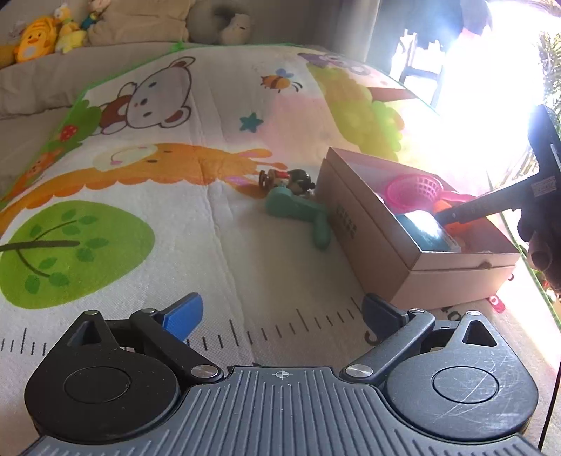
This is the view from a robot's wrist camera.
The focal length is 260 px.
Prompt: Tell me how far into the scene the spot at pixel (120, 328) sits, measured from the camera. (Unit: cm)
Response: Looks like 8.2 cm.

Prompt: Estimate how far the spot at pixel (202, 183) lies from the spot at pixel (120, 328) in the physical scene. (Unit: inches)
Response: 9.3 in

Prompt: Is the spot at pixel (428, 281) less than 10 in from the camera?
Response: Yes.

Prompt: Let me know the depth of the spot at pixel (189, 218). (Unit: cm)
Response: The depth is 24.2 cm.

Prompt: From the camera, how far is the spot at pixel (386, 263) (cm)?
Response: Close to 18.4 cm.

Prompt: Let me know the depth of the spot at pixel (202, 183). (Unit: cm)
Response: Roughly 29.7 cm.

